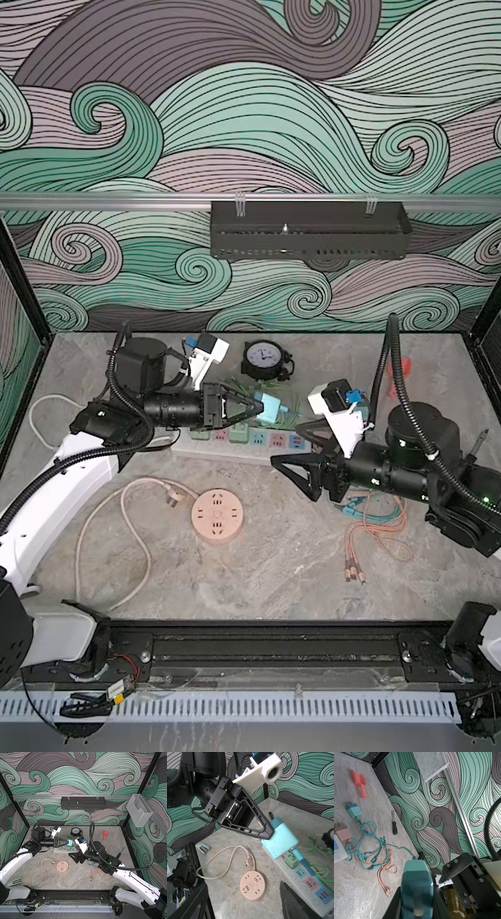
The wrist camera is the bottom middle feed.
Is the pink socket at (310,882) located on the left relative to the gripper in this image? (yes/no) No.
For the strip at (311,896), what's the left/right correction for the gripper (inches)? right 8.6
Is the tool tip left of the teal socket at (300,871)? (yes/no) Yes.
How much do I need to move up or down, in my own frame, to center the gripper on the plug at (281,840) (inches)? up 0.9
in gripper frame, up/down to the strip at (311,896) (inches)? down 8.5
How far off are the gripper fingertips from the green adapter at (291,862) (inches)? 12.2
